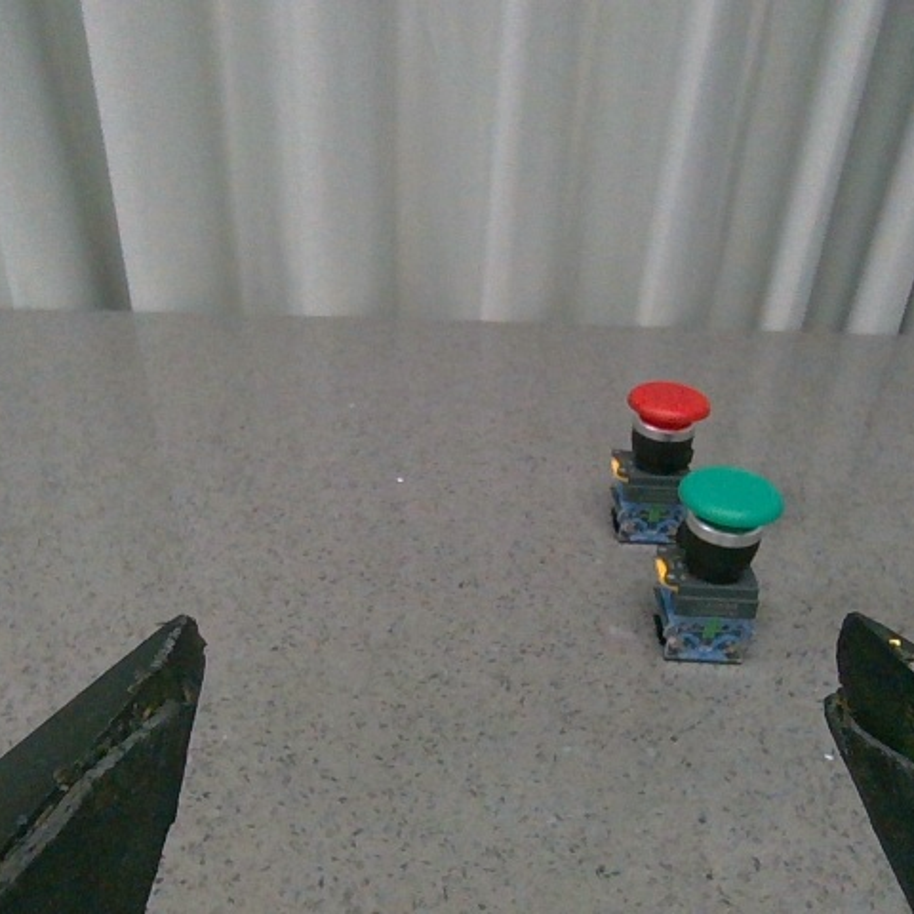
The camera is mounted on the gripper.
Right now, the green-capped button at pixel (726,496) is 0.19 meters from the gripper tips.
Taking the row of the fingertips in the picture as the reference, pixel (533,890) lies below it.
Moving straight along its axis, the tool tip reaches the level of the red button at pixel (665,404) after 0.24 meters.
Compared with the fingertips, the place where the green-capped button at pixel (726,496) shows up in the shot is higher.
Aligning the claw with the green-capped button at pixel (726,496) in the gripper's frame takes 0.09 meters right and 0.07 meters down.
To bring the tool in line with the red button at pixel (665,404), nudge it right.
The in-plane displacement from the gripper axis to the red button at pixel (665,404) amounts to 0.10 meters right and 0.08 meters down.
